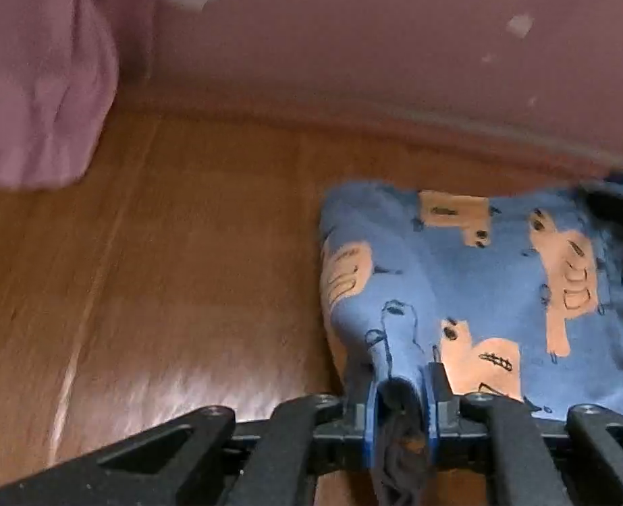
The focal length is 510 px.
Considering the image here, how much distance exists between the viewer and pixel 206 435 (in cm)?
8.8

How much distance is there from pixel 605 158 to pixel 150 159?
0.544 metres

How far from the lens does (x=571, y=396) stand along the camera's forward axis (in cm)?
18.1

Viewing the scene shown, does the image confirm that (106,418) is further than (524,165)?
No

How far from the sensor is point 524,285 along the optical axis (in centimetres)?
21.4

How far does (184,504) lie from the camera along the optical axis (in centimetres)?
6.9

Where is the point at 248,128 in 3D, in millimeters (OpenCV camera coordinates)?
(-57, -108, 429)

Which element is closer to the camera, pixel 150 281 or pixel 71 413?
pixel 71 413

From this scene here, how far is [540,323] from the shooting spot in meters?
0.201

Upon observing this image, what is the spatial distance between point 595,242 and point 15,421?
298 mm

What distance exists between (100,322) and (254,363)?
0.277 feet

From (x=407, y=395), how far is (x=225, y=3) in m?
0.452

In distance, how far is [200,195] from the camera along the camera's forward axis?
345 millimetres

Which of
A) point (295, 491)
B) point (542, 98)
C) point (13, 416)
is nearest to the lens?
point (295, 491)

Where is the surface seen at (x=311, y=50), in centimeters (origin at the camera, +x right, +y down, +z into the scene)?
(-0.6, -21.3, 50.2)

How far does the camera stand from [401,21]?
487mm

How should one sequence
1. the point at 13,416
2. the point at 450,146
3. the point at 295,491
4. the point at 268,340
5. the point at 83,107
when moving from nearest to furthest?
the point at 295,491, the point at 13,416, the point at 268,340, the point at 83,107, the point at 450,146

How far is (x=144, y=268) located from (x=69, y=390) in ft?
0.297

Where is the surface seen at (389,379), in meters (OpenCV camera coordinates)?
(0.022, 0.037, 0.142)

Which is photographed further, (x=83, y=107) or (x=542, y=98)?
(x=542, y=98)

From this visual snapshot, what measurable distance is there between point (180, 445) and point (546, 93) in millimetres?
597

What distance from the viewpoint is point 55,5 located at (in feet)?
1.127

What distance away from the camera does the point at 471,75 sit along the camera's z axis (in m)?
0.528
